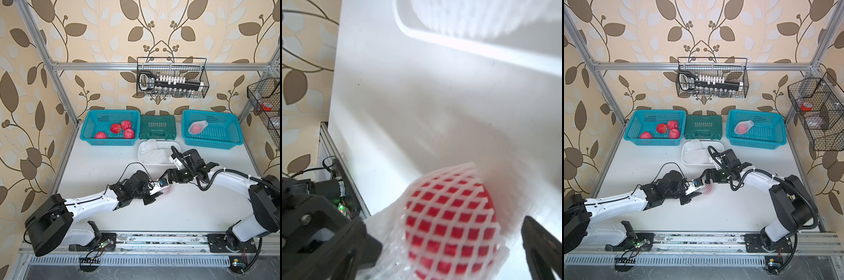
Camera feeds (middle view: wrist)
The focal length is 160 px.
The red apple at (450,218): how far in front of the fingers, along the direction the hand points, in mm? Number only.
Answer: 13
